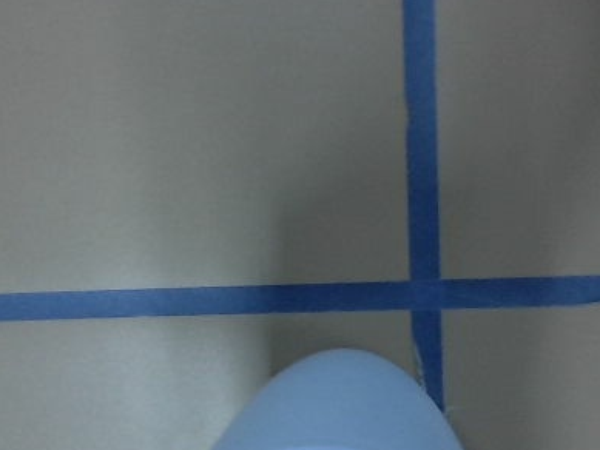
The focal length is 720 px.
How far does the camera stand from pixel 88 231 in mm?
244

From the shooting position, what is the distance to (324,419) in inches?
6.16

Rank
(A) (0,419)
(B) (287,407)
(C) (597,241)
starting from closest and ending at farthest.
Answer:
(B) (287,407), (C) (597,241), (A) (0,419)

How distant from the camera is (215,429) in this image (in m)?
0.249

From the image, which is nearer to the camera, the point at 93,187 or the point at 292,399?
the point at 292,399

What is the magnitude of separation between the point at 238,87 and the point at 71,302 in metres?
0.094

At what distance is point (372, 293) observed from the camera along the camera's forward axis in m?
0.237

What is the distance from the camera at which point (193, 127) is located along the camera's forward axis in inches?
9.30

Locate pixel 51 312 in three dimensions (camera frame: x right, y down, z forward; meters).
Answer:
(-0.087, 0.031, 0.249)

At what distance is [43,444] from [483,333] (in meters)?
0.161

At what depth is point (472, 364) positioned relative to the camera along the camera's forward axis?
0.775ft

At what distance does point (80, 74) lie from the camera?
0.781 feet

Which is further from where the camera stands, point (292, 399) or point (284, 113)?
point (284, 113)

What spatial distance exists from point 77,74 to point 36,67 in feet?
0.048

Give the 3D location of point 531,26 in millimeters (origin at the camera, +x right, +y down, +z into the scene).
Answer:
(71, -61, 222)

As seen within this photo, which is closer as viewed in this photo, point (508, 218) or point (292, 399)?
point (292, 399)

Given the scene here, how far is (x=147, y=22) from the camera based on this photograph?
0.766 feet

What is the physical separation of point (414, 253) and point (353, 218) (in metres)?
0.023

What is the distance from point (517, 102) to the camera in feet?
0.737

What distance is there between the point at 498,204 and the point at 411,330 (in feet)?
0.165

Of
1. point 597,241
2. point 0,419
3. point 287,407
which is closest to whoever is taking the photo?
point 287,407

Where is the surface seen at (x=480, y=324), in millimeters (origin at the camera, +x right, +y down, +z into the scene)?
(59, 33, 235)

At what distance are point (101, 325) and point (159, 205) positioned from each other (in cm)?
4.8
